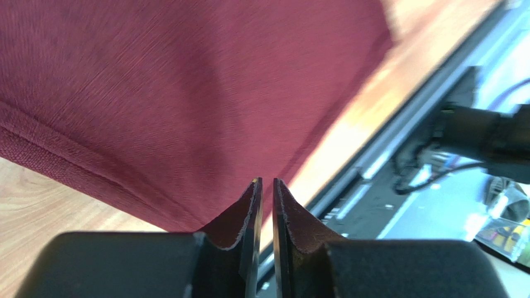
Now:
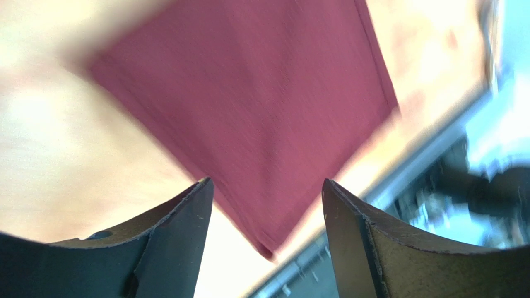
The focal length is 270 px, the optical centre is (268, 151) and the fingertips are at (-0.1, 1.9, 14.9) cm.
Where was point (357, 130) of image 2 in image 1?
[340, 78]
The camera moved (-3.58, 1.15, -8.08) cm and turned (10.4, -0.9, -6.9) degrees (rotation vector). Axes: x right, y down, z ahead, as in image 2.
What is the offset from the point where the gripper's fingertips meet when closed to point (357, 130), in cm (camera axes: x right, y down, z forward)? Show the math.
Same point in image 1: (340, 78)
Lens distortion: small
With the camera's turn undone = (340, 78) rotated by (-10.4, 0.9, 6.9) degrees = (348, 137)
Parallax in x = 348 - 357 = -9 px, too small to triangulate
Estimated depth ≈ 32.5 cm
Right of the camera = (x - centre x) · depth / focal length = (357 - 268) · 32.5 / 270 = 10.7 cm
Down from the camera = (y - centre y) · depth / focal length = (130 - 151) · 32.5 / 270 = -2.5 cm
From the fingertips = (right, down, depth) - fingertips = (10.7, -2.5, 32.5) - (-0.1, 1.9, 14.9) = (10.8, -4.4, 17.6) cm
Between the fingers? no
